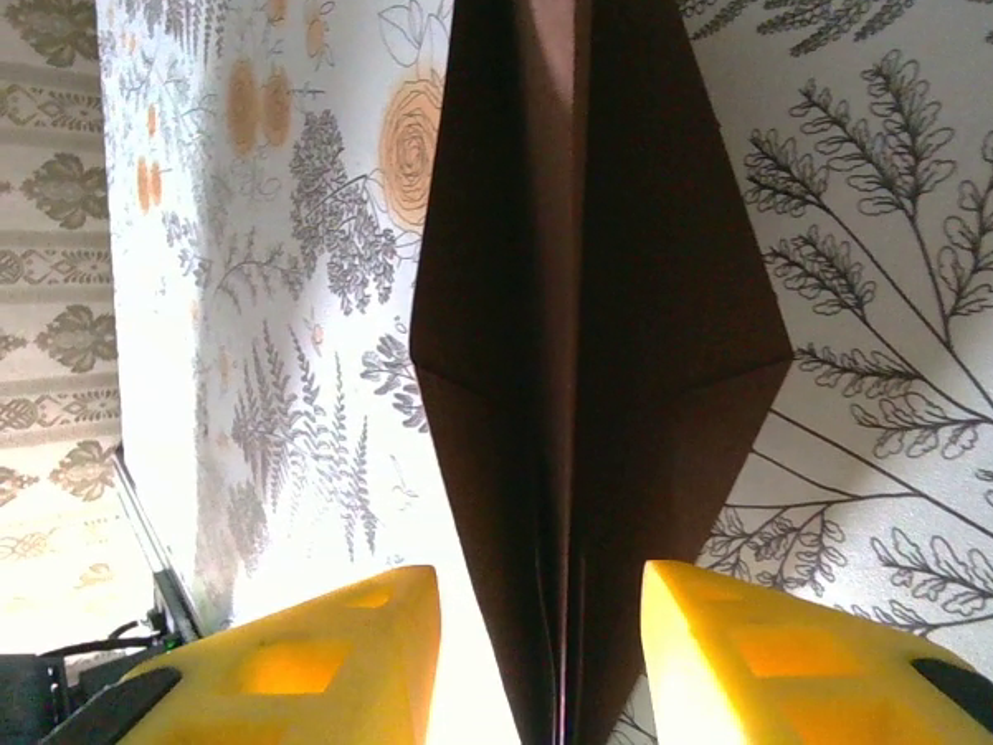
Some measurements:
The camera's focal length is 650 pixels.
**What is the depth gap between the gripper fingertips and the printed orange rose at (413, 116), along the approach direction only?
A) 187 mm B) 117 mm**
B)

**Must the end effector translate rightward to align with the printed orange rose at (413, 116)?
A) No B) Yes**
A)

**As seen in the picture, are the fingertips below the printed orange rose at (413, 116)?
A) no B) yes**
B)

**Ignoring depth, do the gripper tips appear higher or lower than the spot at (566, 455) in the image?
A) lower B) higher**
A)

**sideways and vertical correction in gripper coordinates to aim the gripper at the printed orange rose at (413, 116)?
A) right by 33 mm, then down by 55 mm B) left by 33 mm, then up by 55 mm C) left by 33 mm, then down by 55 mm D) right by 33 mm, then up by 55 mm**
B)

